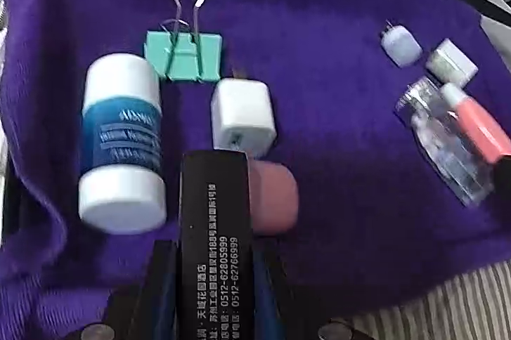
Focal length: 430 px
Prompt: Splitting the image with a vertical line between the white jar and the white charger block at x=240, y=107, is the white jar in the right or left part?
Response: Left

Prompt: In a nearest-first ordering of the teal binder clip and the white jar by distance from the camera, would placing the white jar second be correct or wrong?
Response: Wrong

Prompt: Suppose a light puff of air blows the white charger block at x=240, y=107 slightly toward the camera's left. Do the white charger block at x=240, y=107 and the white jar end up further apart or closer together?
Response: Closer together

